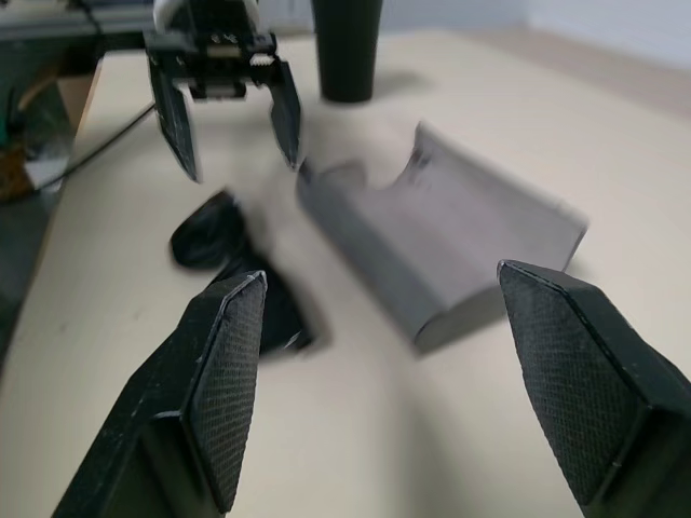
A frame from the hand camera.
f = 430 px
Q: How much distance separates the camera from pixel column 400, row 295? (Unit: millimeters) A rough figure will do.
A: 206 mm
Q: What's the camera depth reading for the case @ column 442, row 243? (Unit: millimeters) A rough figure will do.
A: 271 mm
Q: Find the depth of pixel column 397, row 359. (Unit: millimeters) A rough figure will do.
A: 202 mm
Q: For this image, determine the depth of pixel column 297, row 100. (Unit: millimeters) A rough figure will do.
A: 272 mm
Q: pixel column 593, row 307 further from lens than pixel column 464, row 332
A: no
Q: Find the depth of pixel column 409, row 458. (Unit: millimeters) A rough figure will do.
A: 162 mm
